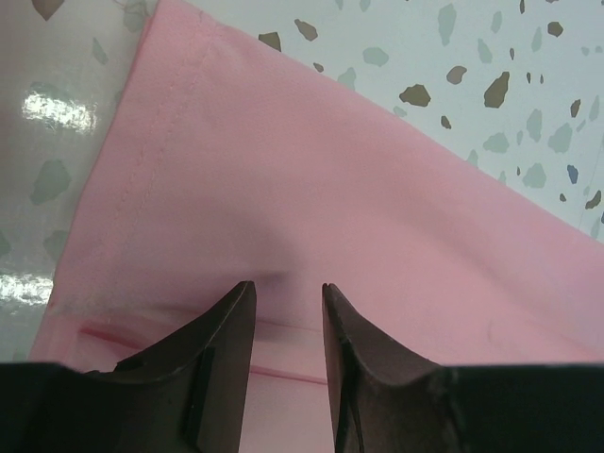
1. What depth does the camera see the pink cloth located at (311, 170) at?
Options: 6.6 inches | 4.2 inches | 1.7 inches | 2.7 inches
6.6 inches
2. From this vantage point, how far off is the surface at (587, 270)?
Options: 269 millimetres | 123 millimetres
269 millimetres
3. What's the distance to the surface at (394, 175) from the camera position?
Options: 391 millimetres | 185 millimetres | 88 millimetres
185 millimetres
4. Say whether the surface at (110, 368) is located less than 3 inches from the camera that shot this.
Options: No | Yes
No
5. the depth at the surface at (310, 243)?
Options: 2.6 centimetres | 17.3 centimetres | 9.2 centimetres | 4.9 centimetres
17.3 centimetres
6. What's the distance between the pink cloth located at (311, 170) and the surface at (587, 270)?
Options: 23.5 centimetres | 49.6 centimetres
23.5 centimetres
